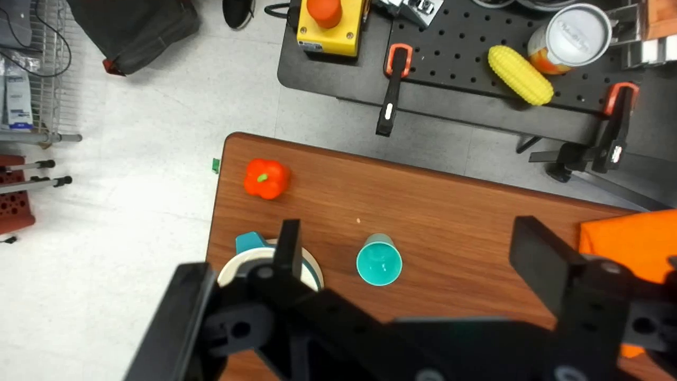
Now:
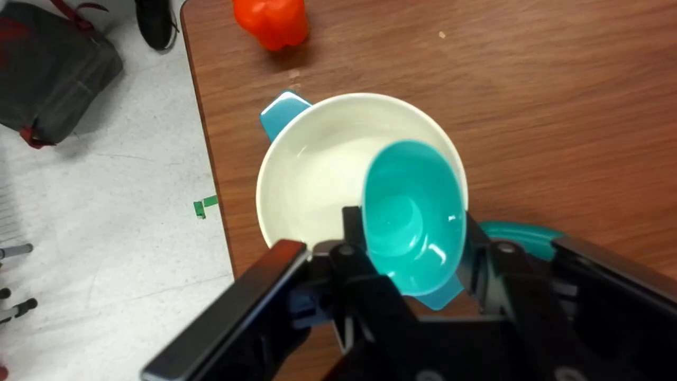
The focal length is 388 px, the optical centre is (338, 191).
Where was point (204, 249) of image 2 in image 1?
[208, 196]
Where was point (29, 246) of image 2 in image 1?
[79, 137]
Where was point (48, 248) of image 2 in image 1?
[93, 145]
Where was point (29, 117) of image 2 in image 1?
[114, 53]
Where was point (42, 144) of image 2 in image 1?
[116, 73]
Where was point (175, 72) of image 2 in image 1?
[238, 49]
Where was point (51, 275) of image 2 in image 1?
[88, 165]
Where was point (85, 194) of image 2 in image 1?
[134, 116]
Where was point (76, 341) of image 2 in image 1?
[90, 221]
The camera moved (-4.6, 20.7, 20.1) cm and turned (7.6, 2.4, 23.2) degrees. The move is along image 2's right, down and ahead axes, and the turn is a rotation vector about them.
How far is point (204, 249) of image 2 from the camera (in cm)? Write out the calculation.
Match in image 1: (208, 196)
Lens distortion: small
Without the rotation = (208, 196) rotated by (-7.6, -2.4, -23.2) degrees = (211, 303)
Parallax in y = 303 - 249 = 54 px
Pixels from centre = 303 - 191 = 112 px
Depth = (focal length × move down - pixels from centre × move ahead) / parallax = (388 × 20.7 - 112 × 20.1) / 54 = (8031.6 - 2251.2) / 54 = 5780.4 / 54 = 107.0 cm
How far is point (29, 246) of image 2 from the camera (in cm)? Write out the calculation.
Match in image 1: (79, 137)
Lens distortion: small
Without the rotation = (79, 137) rotated by (-7.6, -2.4, -23.2) degrees = (63, 300)
Parallax in y = 300 - 246 = 54 px
Pixels from centre = 300 - 191 = 109 px
Depth = (focal length × move down - pixels from centre × move ahead) / parallax = (388 × 20.7 - 109 × 20.1) / 54 = (8031.6 - 2190.9) / 54 = 5840.7 / 54 = 108.2 cm
